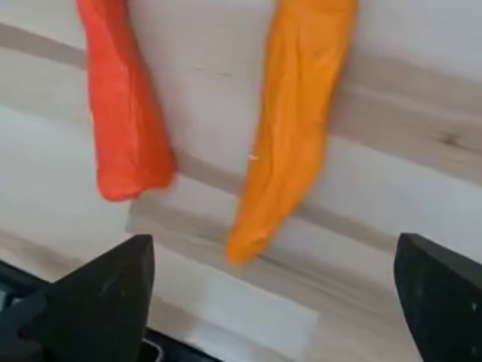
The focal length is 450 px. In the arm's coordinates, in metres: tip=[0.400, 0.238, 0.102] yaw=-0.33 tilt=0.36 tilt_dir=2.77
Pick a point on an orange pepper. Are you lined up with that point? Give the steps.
Orange pepper: at (291, 100)
Going straight down, the gripper lands at: (340, 146)
Gap right in the image ~ -0.017 m
Gap up in the image ~ 0.024 m
Image right, in the arm's axes = (cos(yaw), sin(yaw)) = (cos(-0.33), sin(-0.33)) = (0.946, -0.324)
Image up, in the arm's axes = (-sin(yaw), cos(yaw)) = (0.324, 0.946)
Move = gap right * image right + gap up * image up = -0.017 * (0.946, -0.324) + 0.024 * (0.324, 0.946) = (-0.008, 0.028) m
Target = tip + move = (0.400, 0.238) + (-0.008, 0.028) = (0.392, 0.266) m
Distance to move = sqrt((-0.008)**2 + 0.028**2) = 0.029 m
Lined up (within 0.02 m)? 0.029 >= 0.02, so no
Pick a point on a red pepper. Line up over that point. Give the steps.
Red pepper: at (115, 64)
Going straight down, the gripper lands at: (340, 146)
Gap right in the image ~ -0.098 m
Gap up in the image ~ 0.034 m
Image right, in the arm's axes = (cos(yaw), sin(yaw)) = (cos(-0.33), sin(-0.33)) = (0.946, -0.324)
Image up, in the arm's axes = (-sin(yaw), cos(yaw)) = (0.324, 0.946)
Move = gap right * image right + gap up * image up = -0.098 * (0.946, -0.324) + 0.034 * (0.324, 0.946) = (-0.082, 0.064) m
Target = tip + move = (0.400, 0.238) + (-0.082, 0.064) = (0.318, 0.302) m
Distance to move = sqrt((-0.082)**2 + 0.064**2) = 0.104 m
Already lined up (within 0.02 m)? 0.104 >= 0.02, so no
